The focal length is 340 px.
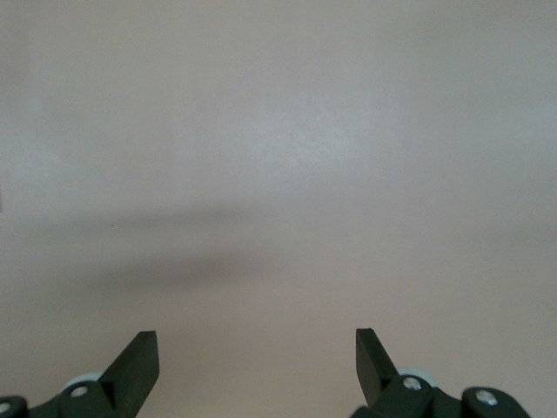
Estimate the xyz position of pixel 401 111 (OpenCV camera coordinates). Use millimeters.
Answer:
(208, -169, 576)

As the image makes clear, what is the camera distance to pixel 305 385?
0.624 m

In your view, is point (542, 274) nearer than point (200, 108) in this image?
No

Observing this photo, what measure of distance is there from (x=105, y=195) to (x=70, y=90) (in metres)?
0.176

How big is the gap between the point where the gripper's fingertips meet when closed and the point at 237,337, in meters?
0.477

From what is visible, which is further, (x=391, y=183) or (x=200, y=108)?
(x=391, y=183)

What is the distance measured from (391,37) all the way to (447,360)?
596mm

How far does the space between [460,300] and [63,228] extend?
71.9 cm

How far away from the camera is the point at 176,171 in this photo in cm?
56.3

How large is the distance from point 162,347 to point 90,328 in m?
0.129

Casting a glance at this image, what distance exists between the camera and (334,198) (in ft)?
1.925

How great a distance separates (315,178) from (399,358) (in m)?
0.375

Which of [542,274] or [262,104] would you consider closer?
[262,104]

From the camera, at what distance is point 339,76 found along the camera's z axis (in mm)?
562

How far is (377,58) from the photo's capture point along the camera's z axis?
56.3 centimetres

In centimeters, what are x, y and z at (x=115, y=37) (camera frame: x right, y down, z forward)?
(-26.3, -27.6, 53.1)

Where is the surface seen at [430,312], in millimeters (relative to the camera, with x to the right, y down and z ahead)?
(279, 190, 624)

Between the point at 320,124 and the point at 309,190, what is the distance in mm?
112

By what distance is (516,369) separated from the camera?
65.0cm

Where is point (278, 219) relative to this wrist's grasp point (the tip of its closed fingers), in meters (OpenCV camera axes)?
(0.008, -0.043, 0.421)

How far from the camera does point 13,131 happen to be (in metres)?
0.537

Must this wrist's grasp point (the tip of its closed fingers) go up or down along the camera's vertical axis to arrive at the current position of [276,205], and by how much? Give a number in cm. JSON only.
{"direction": "up", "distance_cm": 6.7}

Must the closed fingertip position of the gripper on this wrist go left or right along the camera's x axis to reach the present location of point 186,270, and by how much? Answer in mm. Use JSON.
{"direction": "left", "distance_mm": 152}

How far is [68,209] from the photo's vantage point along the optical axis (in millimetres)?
558

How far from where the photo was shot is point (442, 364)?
0.638 meters
